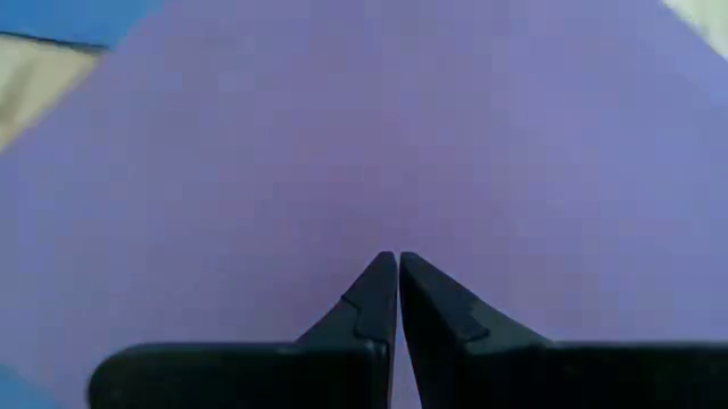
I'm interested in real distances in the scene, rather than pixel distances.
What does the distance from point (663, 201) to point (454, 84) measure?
3.46 inches

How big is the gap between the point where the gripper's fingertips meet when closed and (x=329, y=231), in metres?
0.026

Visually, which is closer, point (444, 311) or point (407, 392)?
point (444, 311)

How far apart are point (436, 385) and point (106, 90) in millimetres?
128

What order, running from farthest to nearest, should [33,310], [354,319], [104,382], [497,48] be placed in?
[497,48], [33,310], [354,319], [104,382]

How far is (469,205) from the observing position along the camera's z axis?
12.4 centimetres

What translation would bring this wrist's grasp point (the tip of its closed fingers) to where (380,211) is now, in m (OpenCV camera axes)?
(-0.006, -0.018, 0.011)

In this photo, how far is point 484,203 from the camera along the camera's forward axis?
12.5cm

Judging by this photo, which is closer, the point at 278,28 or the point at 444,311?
the point at 444,311

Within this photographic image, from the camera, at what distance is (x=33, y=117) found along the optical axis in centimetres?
11.3

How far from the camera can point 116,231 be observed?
0.110 m

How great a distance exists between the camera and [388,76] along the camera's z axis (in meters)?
0.126

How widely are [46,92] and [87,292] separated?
6.4cm

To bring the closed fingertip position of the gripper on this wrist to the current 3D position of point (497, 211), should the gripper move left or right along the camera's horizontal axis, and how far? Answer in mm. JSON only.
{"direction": "right", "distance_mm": 34}

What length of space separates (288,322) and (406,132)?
72 millimetres

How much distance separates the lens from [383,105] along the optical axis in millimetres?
125

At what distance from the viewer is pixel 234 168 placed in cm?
11.7

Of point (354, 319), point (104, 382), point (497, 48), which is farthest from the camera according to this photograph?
point (497, 48)

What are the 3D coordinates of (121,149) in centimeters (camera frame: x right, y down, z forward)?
(-7.6, -1.8, 11.3)

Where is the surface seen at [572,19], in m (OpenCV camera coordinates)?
(0.079, -0.072, 0.139)

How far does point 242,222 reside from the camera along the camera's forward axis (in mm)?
115

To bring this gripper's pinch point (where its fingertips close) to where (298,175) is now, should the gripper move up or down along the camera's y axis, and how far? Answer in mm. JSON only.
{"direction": "up", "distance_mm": 29}

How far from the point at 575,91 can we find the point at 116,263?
0.163 m

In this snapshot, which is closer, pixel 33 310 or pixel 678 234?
pixel 33 310

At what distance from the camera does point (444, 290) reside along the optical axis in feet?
0.255

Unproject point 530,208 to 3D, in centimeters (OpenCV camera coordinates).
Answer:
(5.7, 0.0, 12.7)
